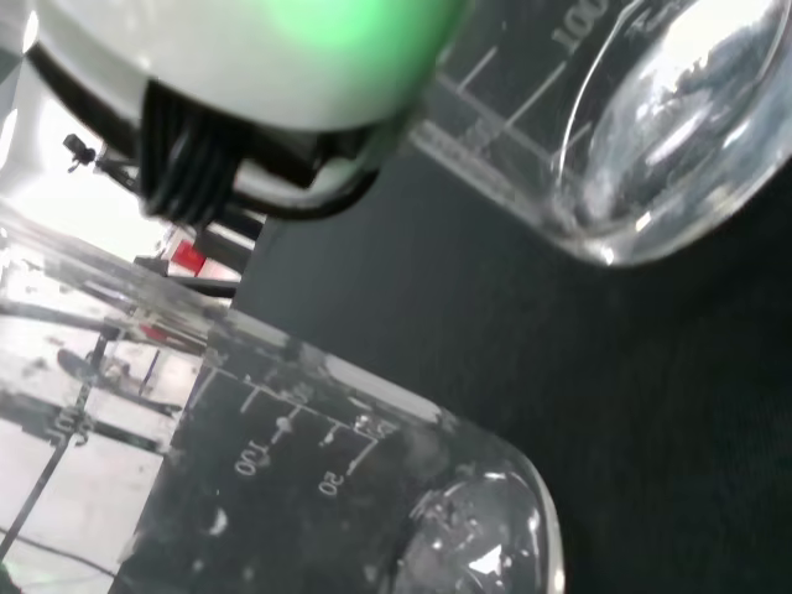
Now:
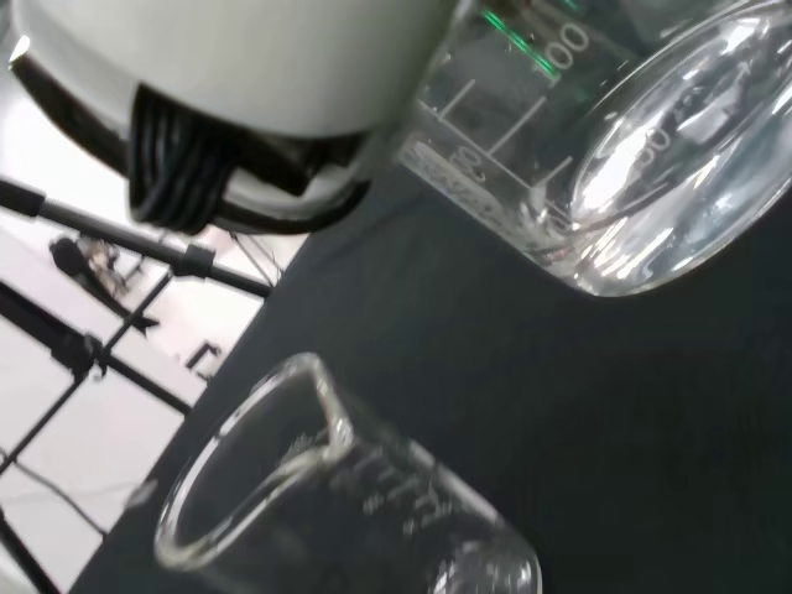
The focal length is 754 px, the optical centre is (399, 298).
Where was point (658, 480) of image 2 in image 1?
[718, 256]
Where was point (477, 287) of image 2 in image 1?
[420, 160]
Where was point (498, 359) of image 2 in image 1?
[451, 222]
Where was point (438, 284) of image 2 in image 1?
[381, 182]
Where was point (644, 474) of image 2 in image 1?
[688, 259]
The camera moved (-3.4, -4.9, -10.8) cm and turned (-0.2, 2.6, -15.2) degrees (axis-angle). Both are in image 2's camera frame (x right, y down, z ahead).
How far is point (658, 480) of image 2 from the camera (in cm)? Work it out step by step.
Match in image 1: (718, 256)
Lens distortion: small
Corrected for the turn = (718, 256) rotated by (0.2, -2.6, 15.2) degrees = (679, 333)
Disparity in y = 333 - 480 = -147 px
Pixels from centre = 333 - 298 = 35 px
Depth = (focal length * move down - pixels from centre * move ahead) / disparity = (754 * (-4.9) - 35 * (-10.8)) / (-147) = (-3694.6 - (-378)) / (-147) = -3316.6 / (-147) = 22.6 cm
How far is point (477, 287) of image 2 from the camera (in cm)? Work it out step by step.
Match in image 1: (420, 160)
Lens distortion: small
Corrected for the turn = (420, 160) rotated by (0.2, -2.6, 15.2) degrees = (422, 163)
Disparity in y = 163 - 287 = -124 px
Pixels from centre = 163 - 298 = -135 px
Depth = (focal length * move down - pixels from centre * move ahead) / disparity = (754 * (-4.9) - (-135) * (-10.8)) / (-124) = (-3694.6 - 1458) / (-124) = -5152.6 / (-124) = 41.6 cm
